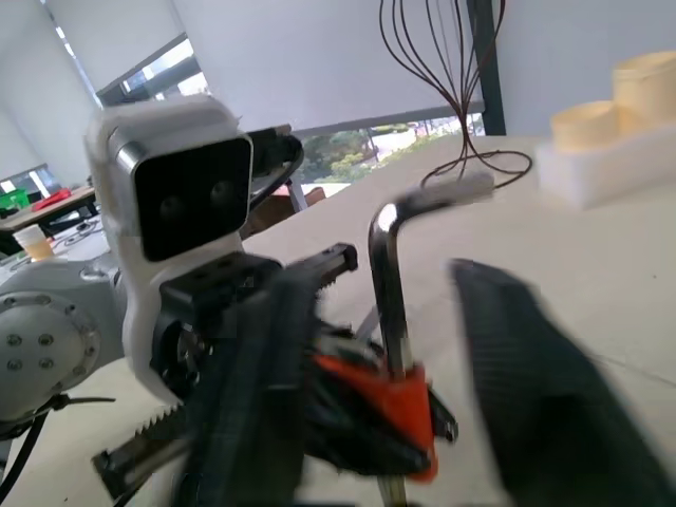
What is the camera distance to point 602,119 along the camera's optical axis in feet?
1.370

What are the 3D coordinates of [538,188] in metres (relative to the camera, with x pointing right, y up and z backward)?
(0.240, 0.076, -0.486)

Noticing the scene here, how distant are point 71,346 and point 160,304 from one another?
7.5 cm

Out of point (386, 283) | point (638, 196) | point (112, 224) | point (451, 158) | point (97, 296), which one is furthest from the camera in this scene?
point (451, 158)

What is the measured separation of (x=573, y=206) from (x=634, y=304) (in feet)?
0.563

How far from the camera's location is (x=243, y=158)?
15.6 centimetres

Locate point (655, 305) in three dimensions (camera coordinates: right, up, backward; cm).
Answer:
(21.0, -3.4, -26.9)

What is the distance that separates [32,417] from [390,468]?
0.212m

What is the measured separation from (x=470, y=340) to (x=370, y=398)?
0.121 feet

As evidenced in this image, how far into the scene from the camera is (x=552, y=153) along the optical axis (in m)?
0.429

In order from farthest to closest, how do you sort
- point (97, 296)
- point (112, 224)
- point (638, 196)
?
point (638, 196) > point (97, 296) > point (112, 224)

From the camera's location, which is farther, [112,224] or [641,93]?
[641,93]

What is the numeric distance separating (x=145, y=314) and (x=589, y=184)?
0.438 meters

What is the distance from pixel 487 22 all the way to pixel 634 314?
610 mm

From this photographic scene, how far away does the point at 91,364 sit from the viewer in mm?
217

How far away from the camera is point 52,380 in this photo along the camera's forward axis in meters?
0.207

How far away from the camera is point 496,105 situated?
771 millimetres

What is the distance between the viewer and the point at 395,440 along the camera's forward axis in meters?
0.104

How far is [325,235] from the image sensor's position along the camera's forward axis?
0.603 m

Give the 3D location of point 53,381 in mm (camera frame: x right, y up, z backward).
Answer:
(-140, -64, -208)

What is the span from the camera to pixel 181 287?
157mm

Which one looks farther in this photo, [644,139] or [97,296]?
[644,139]

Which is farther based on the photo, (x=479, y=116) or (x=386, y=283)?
(x=479, y=116)
